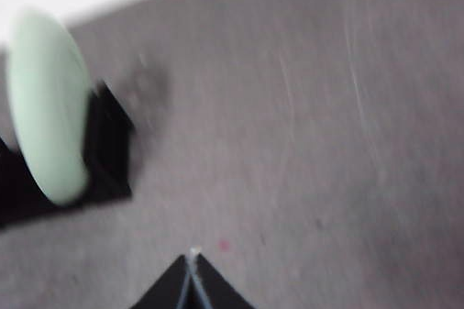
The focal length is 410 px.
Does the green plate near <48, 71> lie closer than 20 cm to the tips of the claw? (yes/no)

No

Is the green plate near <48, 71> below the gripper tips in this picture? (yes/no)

No

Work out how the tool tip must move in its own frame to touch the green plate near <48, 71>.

Left: 12.2 cm / up: 3.4 cm / forward: 24.7 cm

